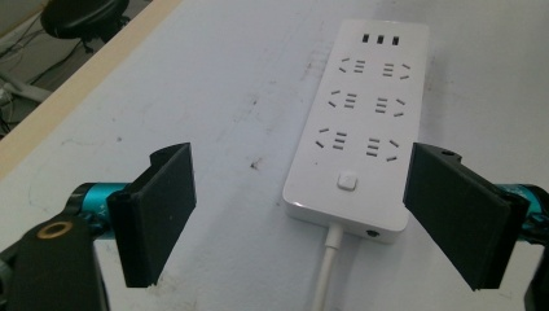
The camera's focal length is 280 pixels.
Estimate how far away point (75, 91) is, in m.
0.37
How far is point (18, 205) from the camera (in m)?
0.27
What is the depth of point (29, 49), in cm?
199.1
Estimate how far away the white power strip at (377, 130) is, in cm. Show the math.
Real span ≈ 8.6 cm
Edges: (307, 122), (418, 135)
Span in pixels = sqrt((418 - 307)^2 + (135 - 122)^2) = 112 px
Depth = focal length * real span / span in pixels = 280 * 8.6 / 112 = 21.5 cm
